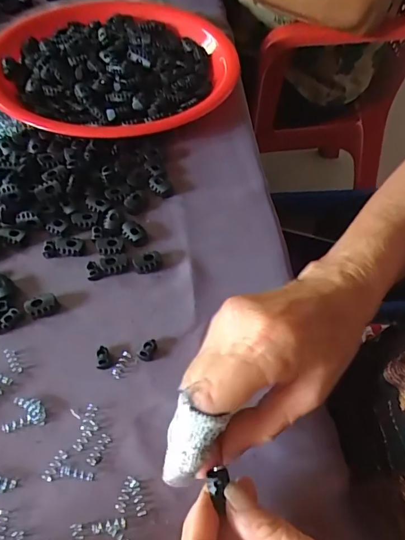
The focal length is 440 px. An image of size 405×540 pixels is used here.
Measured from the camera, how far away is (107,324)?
0.32 metres

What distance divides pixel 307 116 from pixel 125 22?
32.7cm

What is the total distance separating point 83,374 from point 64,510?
0.08 m

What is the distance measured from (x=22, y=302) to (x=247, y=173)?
22.7 centimetres

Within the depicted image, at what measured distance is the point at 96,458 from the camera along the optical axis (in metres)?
0.26

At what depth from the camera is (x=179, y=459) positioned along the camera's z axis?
189 mm

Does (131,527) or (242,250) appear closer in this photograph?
(131,527)

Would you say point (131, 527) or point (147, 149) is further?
point (147, 149)

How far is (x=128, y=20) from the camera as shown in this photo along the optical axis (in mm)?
530

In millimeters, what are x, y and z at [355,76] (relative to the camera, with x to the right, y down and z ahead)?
(233, -293, 683)

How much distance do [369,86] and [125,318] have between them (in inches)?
24.48

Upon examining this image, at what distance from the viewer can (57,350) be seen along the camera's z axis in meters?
0.31

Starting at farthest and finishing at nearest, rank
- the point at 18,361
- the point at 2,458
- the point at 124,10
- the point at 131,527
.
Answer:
the point at 124,10
the point at 18,361
the point at 2,458
the point at 131,527

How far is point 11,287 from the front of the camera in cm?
33.1

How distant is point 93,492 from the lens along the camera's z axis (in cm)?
24.7

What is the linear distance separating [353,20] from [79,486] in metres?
0.59

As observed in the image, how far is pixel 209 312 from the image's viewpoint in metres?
0.32

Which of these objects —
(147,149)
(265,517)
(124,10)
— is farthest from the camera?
(124,10)

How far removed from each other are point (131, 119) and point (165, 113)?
0.105 ft

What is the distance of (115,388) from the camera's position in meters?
0.29

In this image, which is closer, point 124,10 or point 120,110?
point 120,110

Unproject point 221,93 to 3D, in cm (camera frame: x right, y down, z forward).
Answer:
(2.0, -17.6, 45.6)

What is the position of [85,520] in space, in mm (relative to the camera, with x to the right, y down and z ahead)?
(-66, 141, 239)
